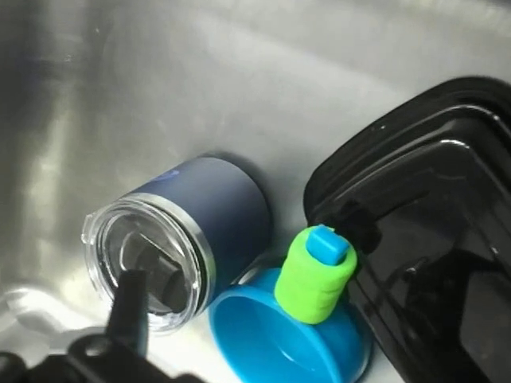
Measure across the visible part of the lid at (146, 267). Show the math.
Actual size ≈ 8.5 cm
Endpoints: (111, 203), (178, 326)
Size in the image = √((178 − 111)² + (326 − 203)²) = 140 px
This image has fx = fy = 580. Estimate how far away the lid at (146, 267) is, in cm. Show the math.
Depth = focal length × actual size ÷ size in the image = 580 × 8.5 ÷ 140 = 35.2 cm
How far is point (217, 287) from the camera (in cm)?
35.9
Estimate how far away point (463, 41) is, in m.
0.317
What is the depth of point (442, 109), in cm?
30.5
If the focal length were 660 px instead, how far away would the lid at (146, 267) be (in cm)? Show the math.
Depth = focal length × actual size ÷ size in the image = 660 × 8.5 ÷ 140 = 40.1 cm
